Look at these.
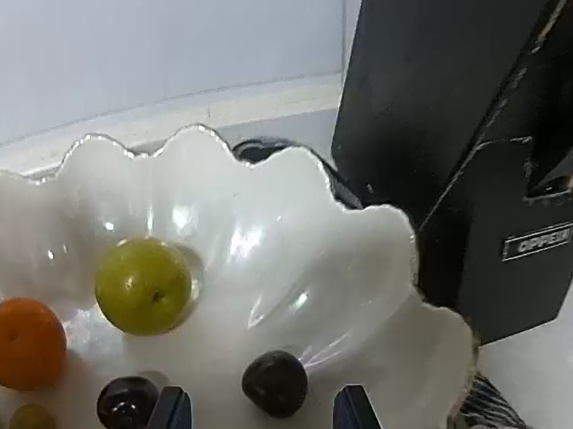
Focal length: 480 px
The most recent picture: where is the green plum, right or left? Left.
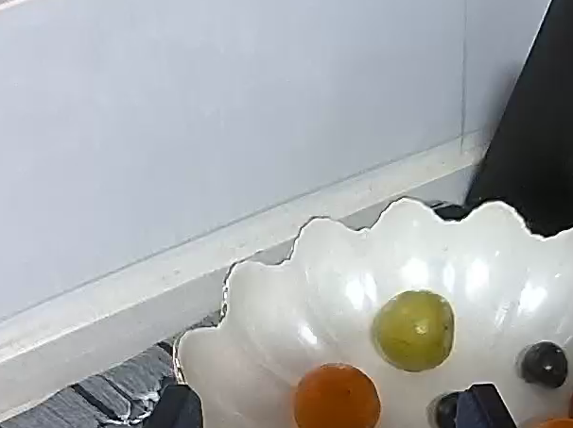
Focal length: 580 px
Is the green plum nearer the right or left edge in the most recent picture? Right.
